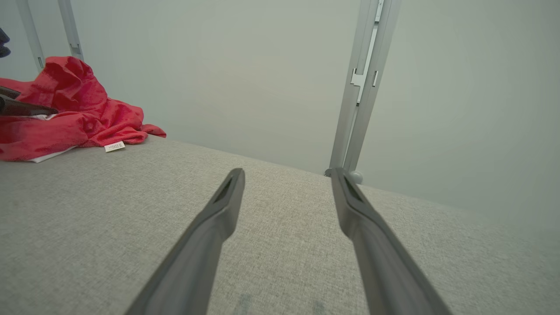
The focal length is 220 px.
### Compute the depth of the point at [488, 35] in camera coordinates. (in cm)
Maybe 39.4 cm.

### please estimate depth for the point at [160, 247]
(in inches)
6.8 in, roughly.

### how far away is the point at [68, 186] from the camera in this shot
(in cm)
It's about 23.5 cm away.

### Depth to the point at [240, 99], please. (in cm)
I'd estimate 62.9 cm.

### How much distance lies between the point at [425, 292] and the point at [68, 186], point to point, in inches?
~13.0 in

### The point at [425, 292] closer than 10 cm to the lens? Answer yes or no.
Yes

